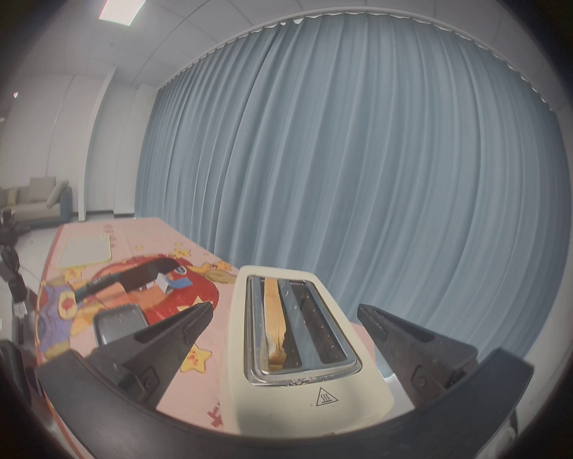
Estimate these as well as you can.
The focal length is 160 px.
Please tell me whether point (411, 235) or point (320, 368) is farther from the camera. I think point (411, 235).
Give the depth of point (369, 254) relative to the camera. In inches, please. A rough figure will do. I'd estimate 31 in.
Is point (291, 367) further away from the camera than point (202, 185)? No.
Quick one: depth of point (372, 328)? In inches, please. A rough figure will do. Its depth is about 3 in.
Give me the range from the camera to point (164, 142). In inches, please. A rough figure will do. Maybe 65 in.
